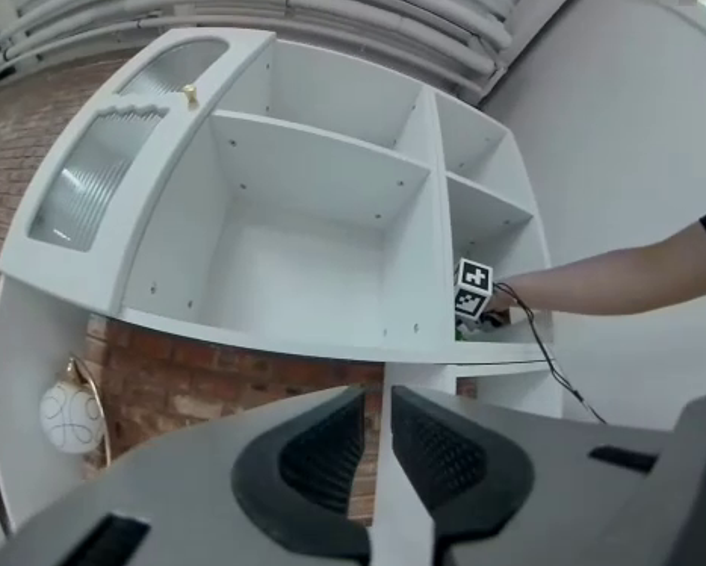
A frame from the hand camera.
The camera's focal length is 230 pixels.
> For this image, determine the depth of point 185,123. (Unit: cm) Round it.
25 cm
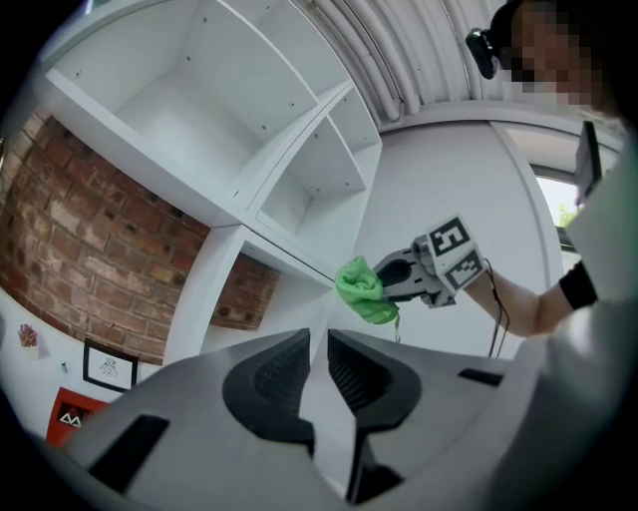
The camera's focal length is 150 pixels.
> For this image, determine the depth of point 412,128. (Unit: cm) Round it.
102 cm
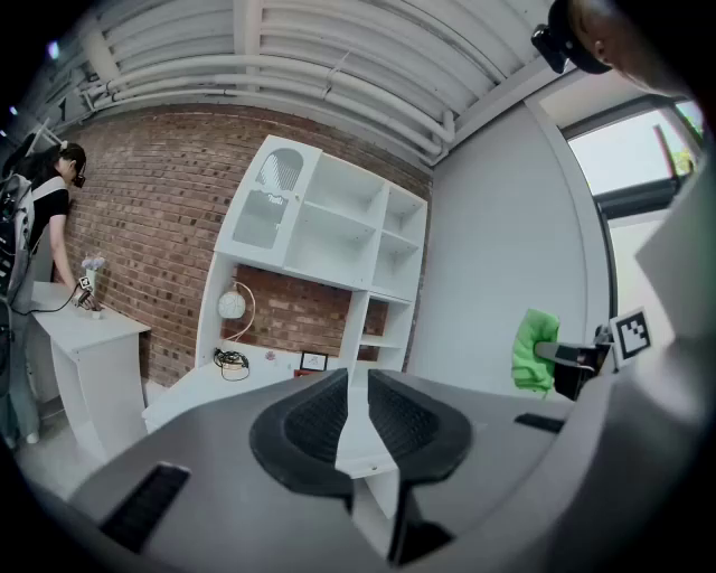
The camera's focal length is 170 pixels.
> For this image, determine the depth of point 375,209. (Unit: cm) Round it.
95 cm
